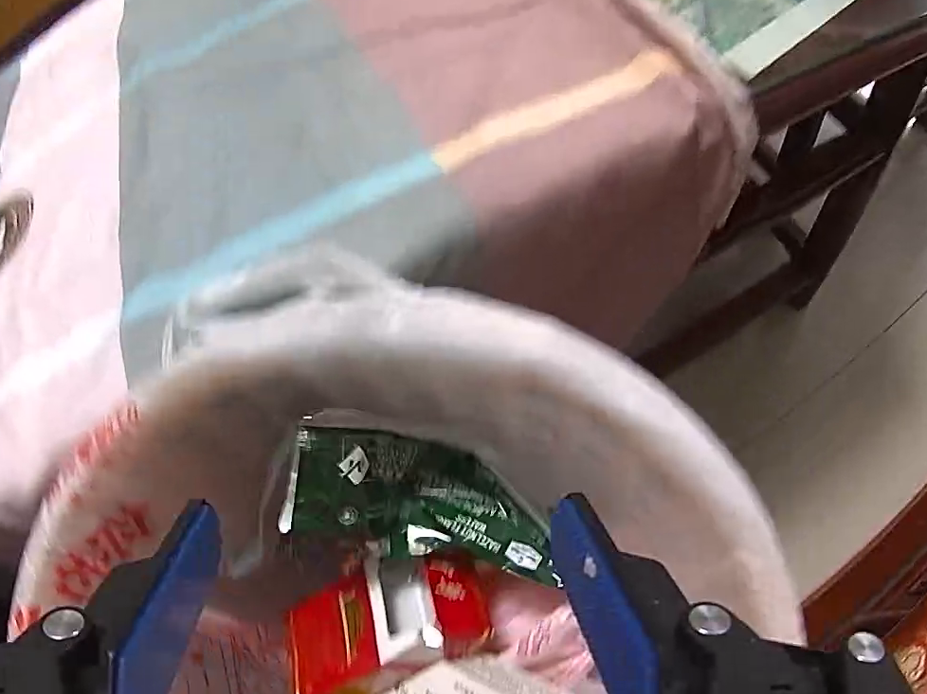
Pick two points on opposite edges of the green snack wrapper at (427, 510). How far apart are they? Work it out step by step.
Actual span ≈ 4.7 cm
Endpoints: (419, 555), (441, 444)
Apparent span = √((441 - 419)² + (555 - 444)²) = 113 px
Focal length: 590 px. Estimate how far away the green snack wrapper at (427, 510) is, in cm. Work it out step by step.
Depth = focal length × actual span / apparent span = 590 × 4.7 / 113 = 24.5 cm
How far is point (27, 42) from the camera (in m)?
1.816
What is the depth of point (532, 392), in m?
0.189
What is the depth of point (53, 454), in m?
0.228
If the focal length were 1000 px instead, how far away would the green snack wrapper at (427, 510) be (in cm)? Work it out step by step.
Depth = focal length × actual span / apparent span = 1000 × 4.7 / 113 = 41.6 cm
